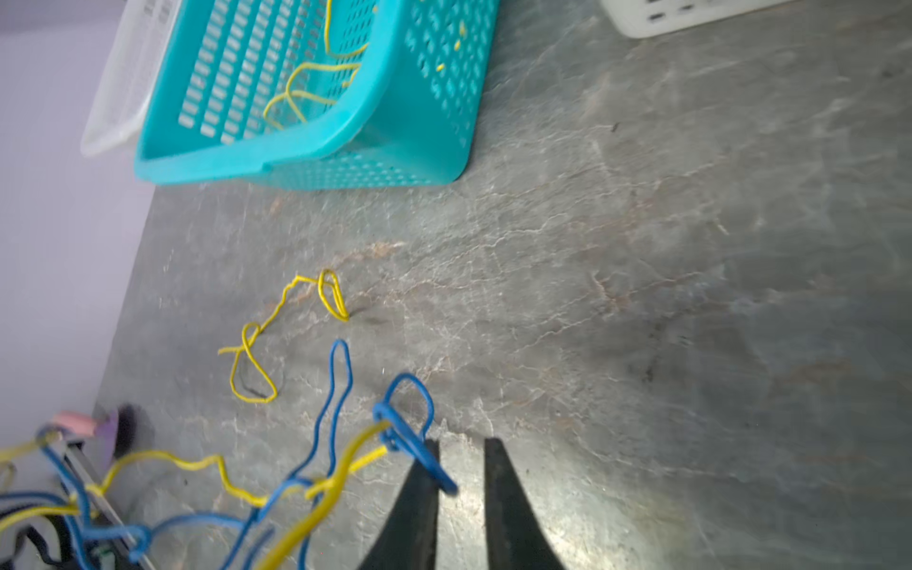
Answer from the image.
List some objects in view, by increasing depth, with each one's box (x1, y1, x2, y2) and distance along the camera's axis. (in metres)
turquoise plastic basket: [135, 0, 498, 190], 0.137 m
white plastic basket: [81, 0, 181, 156], 0.400 m

